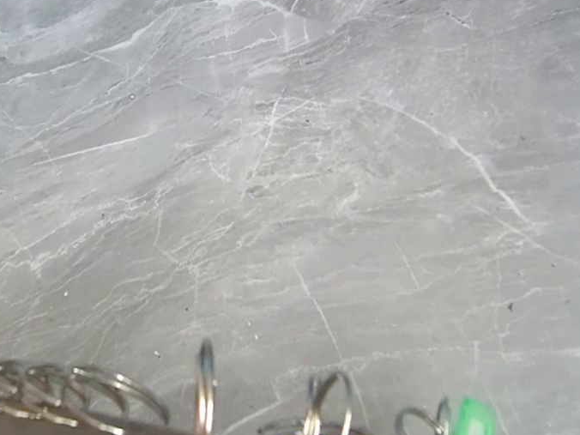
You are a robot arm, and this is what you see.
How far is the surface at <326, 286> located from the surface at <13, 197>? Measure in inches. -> 6
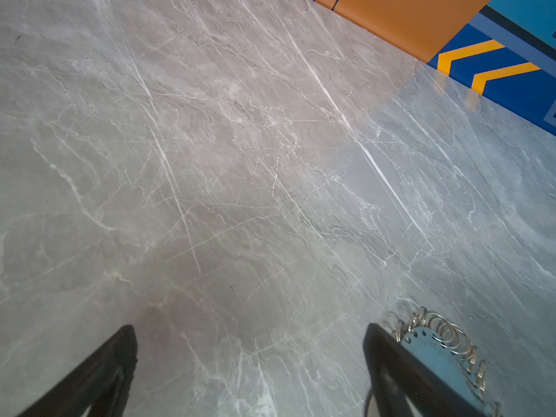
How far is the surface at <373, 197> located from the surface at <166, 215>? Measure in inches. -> 8
